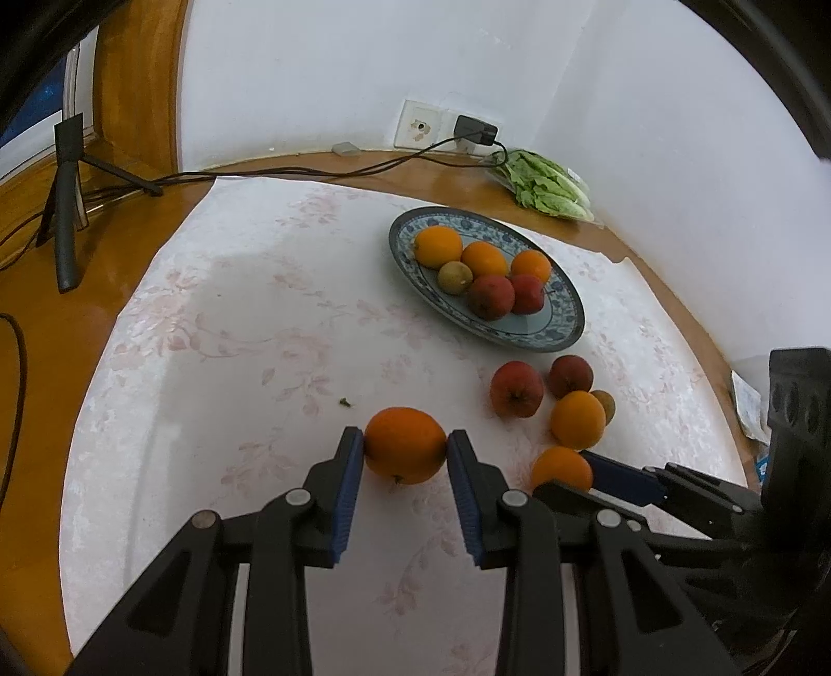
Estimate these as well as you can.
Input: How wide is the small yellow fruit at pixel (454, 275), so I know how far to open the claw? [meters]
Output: 0.023 meters
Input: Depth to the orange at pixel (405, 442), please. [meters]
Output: 0.114 meters
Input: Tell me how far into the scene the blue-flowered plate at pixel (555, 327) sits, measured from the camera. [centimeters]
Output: 23.3 centimeters
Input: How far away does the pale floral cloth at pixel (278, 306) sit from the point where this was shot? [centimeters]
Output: 17.9 centimeters
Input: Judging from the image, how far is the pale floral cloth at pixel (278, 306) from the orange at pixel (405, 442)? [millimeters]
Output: 116 millimeters
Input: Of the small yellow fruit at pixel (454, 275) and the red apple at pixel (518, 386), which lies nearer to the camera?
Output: the red apple
